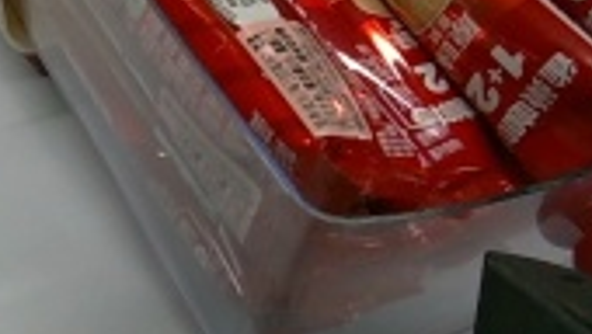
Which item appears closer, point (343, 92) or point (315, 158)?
point (315, 158)

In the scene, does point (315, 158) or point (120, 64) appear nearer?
point (315, 158)

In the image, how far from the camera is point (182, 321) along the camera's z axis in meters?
0.151

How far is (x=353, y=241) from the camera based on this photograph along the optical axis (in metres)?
0.102

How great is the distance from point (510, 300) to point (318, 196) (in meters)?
0.026

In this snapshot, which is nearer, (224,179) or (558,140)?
(224,179)

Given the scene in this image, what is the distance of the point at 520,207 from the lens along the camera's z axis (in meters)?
0.106

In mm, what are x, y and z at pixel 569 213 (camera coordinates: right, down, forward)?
(40, 8, 124)

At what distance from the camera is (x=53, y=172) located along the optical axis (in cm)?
17.8

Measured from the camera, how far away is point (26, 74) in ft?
0.672

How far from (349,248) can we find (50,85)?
0.129m

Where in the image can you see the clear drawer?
(231, 297)

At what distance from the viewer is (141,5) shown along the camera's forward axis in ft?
0.387

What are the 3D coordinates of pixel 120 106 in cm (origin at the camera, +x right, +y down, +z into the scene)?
(-3.3, -1.2, 14.1)

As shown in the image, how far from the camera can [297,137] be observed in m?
0.102

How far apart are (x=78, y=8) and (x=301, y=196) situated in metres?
0.068

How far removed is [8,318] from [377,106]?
8.3 centimetres

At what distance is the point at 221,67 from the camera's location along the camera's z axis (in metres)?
0.108
